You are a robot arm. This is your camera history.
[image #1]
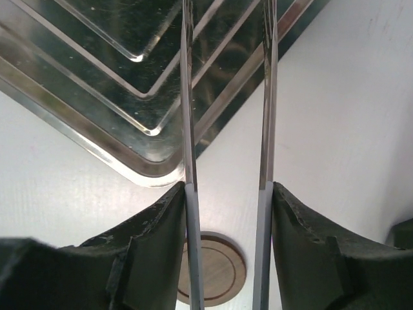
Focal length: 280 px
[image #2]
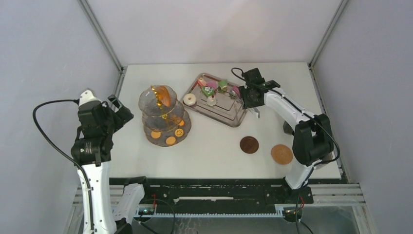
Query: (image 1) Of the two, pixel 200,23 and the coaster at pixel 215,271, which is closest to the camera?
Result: pixel 200,23
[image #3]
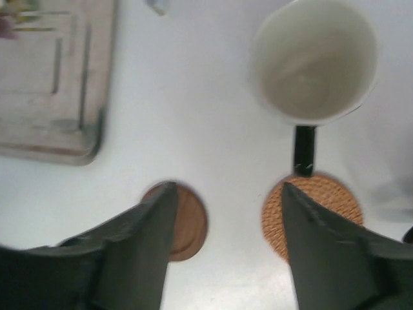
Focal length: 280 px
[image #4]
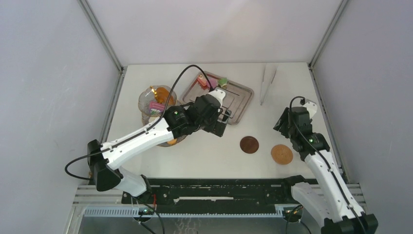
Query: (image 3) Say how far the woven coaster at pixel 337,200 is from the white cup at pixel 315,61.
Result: My estimate is 13.8 cm.
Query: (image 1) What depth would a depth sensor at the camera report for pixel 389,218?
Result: Its depth is about 26.0 cm.
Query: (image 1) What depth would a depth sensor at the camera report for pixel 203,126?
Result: Around 24.4 cm.
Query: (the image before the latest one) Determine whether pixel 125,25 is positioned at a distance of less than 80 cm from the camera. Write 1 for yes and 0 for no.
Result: 1
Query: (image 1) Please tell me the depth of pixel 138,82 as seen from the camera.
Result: Somewhere near 24.0 cm.
